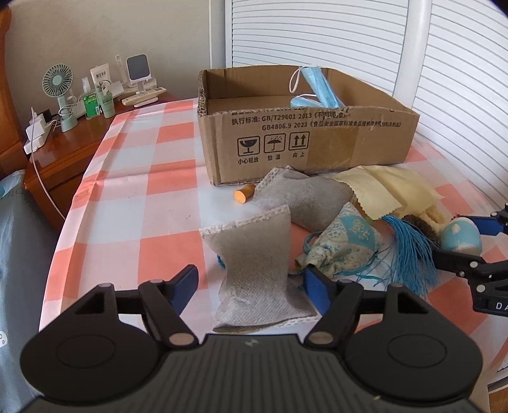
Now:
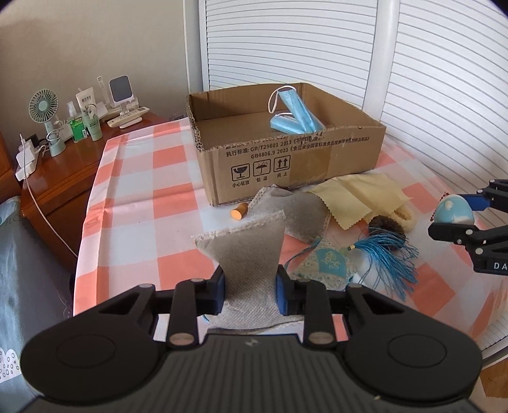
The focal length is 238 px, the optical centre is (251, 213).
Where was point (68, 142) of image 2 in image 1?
[81, 118]
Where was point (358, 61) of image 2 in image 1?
[388, 52]
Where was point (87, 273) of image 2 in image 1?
[64, 249]
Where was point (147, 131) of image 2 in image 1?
[157, 108]
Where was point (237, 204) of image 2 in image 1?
[242, 185]
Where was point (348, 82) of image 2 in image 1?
[377, 74]
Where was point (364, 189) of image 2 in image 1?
[393, 181]
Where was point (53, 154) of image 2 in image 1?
[64, 129]
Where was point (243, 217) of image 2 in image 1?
[248, 200]
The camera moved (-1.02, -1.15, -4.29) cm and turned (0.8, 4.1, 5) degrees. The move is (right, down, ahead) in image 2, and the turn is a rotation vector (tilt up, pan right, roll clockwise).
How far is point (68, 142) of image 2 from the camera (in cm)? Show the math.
Match in image 1: (81, 118)
Lens distortion: too large to triangulate
Estimated depth ≈ 53.9 cm
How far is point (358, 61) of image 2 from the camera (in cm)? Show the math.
Match in image 1: (388, 52)
Lens distortion: too large to triangulate
Estimated depth ≈ 42.1 cm
